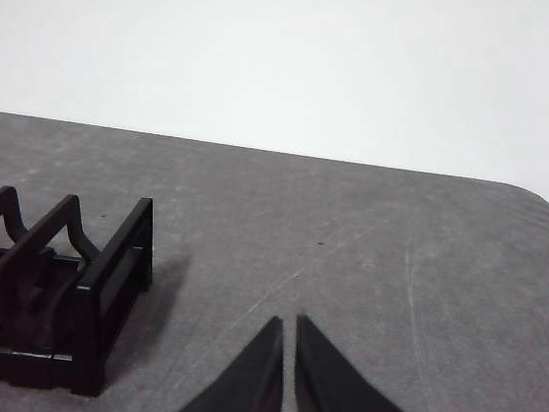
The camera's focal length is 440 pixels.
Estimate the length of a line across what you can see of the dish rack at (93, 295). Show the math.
Physical size ≈ 12.6 cm
Edges: (46, 388), (62, 199)
Size in pixels = √((62 - 46)² + (388 - 199)²) = 190 px
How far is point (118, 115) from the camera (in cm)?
71.1
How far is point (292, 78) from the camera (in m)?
0.68
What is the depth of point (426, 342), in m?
0.35
